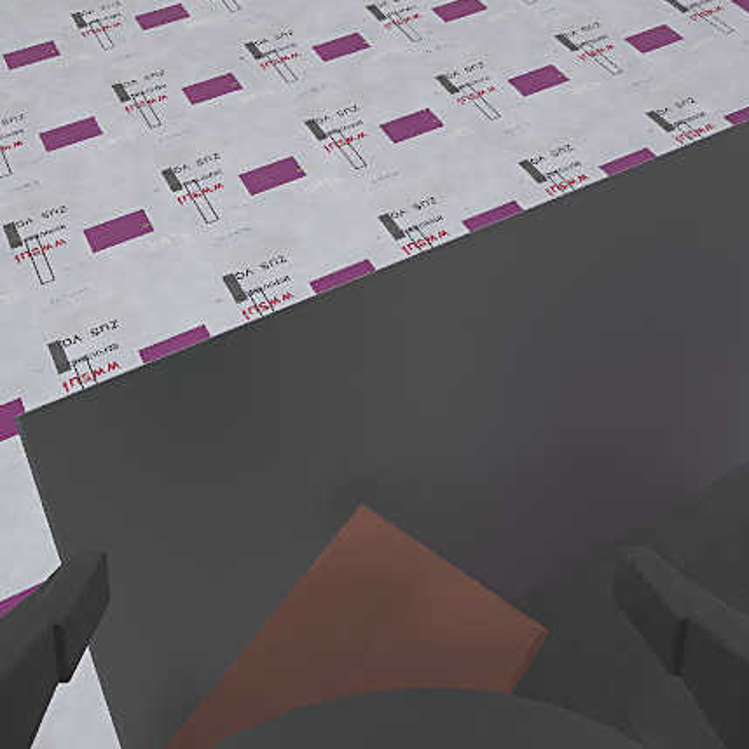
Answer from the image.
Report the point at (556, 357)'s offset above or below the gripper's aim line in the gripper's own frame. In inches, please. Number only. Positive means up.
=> 1.0
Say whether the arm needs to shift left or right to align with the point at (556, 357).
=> right
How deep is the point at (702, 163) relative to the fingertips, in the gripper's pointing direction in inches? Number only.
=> 6.4
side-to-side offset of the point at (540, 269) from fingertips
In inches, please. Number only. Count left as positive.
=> -2.7
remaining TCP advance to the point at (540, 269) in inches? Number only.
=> 4.9
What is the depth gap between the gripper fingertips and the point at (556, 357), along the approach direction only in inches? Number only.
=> 3.8
